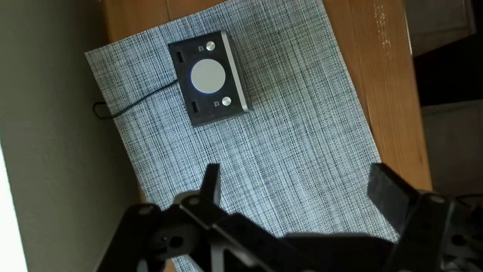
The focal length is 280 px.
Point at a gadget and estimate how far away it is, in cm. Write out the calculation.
Location: (185, 85)
Opposite edges: (197, 36), (222, 119)
Size in the image = sqrt((222 - 197)^2 + (119 - 36)^2) = 87 px
True size ≈ 10.0 cm
Distance = focal length * true size / size in the image = 280 * 10.0 / 87 = 32.2 cm
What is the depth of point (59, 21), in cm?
39.6
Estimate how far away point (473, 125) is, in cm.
119.9
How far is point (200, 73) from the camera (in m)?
0.316
